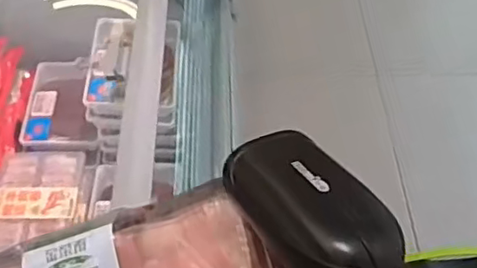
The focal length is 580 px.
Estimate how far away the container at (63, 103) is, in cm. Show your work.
Edge pixels: (57, 62), (57, 150)
Actual size ≈ 19.6 cm
Size in pixels = 150 - 62 = 88 px
Distance from the camera = focal length · actual size / size in pixels = 580 · 19.6 / 88 = 129.2 cm
